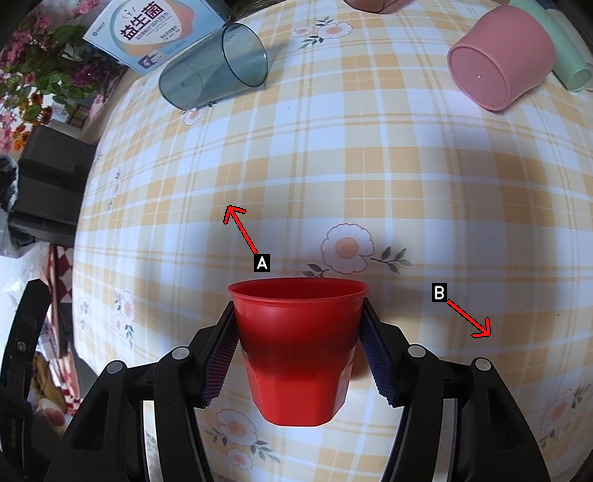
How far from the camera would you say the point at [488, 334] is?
98 millimetres
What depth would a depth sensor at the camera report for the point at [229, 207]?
176 millimetres
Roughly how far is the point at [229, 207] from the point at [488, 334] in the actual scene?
197 millimetres
